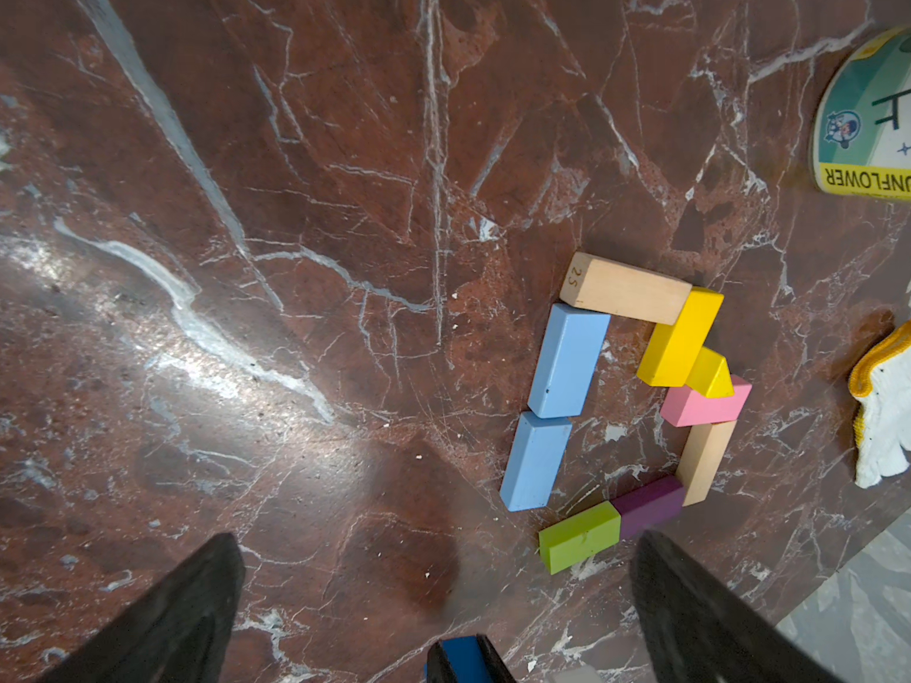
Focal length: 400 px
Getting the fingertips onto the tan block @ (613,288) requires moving 9.2 cm to the right, 1.3 cm up and 13.1 cm forward.
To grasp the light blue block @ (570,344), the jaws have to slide right.
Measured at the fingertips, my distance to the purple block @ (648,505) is 27.1 cm.
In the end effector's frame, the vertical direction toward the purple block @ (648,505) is down.
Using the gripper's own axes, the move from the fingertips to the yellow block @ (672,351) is 14.3 cm to the right, 3.2 cm down and 14.7 cm forward.
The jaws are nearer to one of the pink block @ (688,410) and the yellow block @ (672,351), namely the yellow block.
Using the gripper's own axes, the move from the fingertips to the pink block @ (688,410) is 17.0 cm to the right, 7.9 cm down and 15.3 cm forward.
